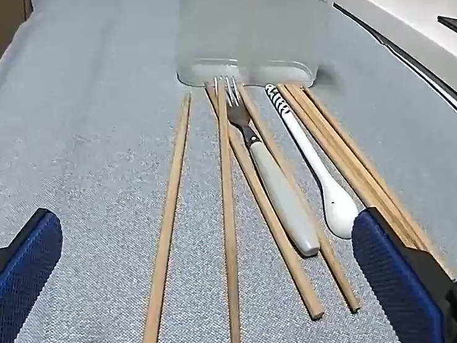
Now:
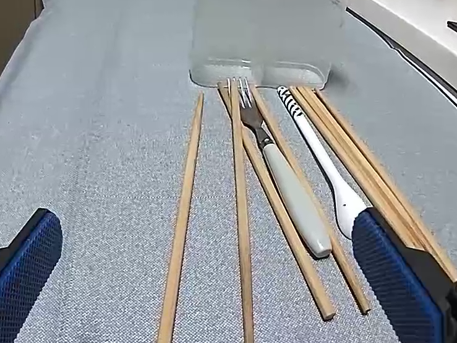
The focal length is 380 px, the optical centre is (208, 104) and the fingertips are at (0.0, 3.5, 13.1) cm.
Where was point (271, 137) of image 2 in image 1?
[258, 135]
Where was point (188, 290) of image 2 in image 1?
[174, 290]
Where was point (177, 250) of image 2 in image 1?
[163, 250]
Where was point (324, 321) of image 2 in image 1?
[313, 320]
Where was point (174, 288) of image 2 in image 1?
[160, 288]
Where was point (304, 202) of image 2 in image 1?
[291, 200]
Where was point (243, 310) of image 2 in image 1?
[229, 310]
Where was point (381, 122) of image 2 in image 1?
[370, 118]
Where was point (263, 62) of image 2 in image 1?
[250, 61]
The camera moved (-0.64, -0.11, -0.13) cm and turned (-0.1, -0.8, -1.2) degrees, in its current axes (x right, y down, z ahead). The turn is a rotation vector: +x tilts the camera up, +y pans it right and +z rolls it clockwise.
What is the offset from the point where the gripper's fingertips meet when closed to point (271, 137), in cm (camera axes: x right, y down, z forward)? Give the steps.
Match in image 1: (258, 135)
Lens distortion: small
With the camera's turn undone = (258, 135) rotated by (0.1, 0.8, 1.2) degrees = (263, 135)
Disparity in x = 263 - 271 = -8 px, too small to triangulate
Depth by eye ≈ 30.1 cm
Right of the camera = (x - centre x) * depth / focal length = (271 - 208) * 30.1 / 380 = 5.0 cm
Down from the camera = (y - centre y) * depth / focal length = (137 - 104) * 30.1 / 380 = 2.6 cm
From the fingertips = (right, down, depth) - fingertips = (5.0, 2.6, 30.1) - (0.0, 3.5, 13.1) = (5.0, -0.9, 17.0) cm
Is that point where the fingertips would close? no
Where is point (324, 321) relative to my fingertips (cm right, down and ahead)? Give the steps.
Match in image 1: (313, 320)
Lens distortion: too large to triangulate
Depth by eye ≈ 16.4 cm
Right of the camera ≈ 5.9 cm
Down from the camera ≈ 11.0 cm
From the fingertips = (right, down, depth) - fingertips = (5.9, 11.0, 16.4) - (0.0, 3.5, 13.1) = (5.9, 7.5, 3.3) cm
Is that point where the fingertips would close? no
